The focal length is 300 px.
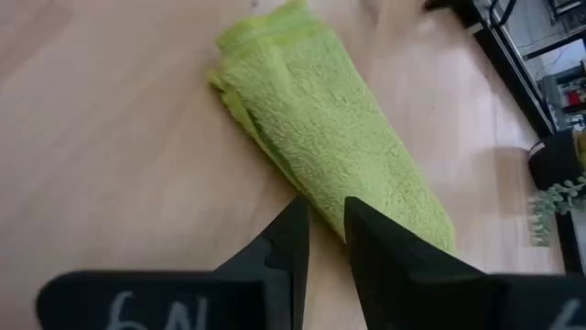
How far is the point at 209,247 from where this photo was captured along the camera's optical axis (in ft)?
0.390

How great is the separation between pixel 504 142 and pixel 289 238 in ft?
1.531

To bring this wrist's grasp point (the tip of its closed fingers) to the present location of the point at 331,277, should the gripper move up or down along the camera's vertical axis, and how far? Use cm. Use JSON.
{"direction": "down", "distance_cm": 4.0}

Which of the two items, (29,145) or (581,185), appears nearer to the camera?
(29,145)

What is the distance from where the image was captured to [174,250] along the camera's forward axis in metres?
0.110

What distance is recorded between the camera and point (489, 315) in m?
0.038

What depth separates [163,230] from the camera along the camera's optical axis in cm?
11.0

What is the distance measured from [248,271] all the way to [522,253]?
1.436ft

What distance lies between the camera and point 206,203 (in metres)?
0.123

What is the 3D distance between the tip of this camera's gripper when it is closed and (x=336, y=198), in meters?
0.035

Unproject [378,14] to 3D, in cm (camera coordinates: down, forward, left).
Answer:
(-13.6, 26.5, -7.8)

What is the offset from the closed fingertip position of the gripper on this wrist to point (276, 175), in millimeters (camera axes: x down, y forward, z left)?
(-14, 40, 18)

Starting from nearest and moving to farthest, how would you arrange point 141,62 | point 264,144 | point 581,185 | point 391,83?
1. point 141,62
2. point 264,144
3. point 391,83
4. point 581,185

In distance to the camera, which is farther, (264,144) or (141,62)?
(264,144)

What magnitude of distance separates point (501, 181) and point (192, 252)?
15.99 inches

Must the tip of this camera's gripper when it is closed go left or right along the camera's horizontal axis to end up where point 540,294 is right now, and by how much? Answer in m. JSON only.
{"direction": "right", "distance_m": 0.019}

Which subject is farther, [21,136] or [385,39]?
[385,39]

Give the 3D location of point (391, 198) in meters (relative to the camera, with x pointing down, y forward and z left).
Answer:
(0.018, 0.169, -0.057)

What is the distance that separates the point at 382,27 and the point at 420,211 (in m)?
0.168

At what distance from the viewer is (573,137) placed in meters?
0.411

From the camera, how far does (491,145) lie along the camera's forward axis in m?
0.383

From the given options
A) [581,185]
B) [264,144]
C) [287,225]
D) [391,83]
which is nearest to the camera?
[287,225]

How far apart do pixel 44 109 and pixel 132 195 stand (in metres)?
0.038

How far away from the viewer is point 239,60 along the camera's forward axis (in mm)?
135

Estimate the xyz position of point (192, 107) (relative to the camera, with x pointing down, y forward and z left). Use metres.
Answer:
(-0.025, 0.129, 0.043)

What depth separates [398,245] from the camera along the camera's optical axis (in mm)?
73

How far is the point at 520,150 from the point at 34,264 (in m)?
0.591
